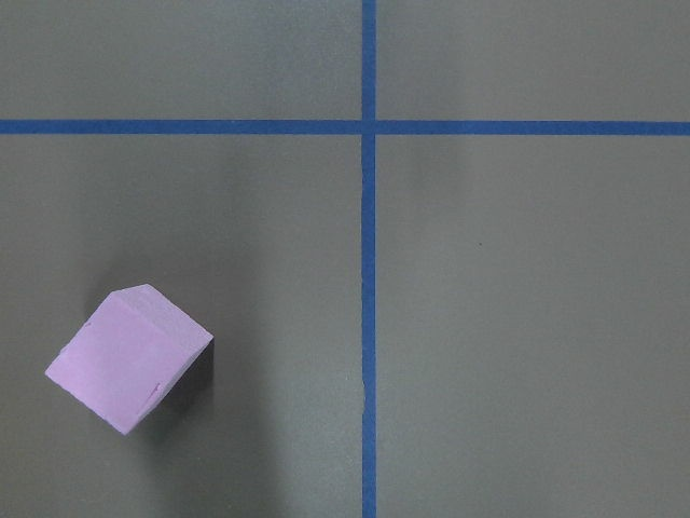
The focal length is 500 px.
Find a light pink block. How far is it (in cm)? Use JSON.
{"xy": [125, 358], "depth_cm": 28.8}
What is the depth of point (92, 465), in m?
0.352
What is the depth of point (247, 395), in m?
0.355
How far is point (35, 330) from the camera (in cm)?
34.7
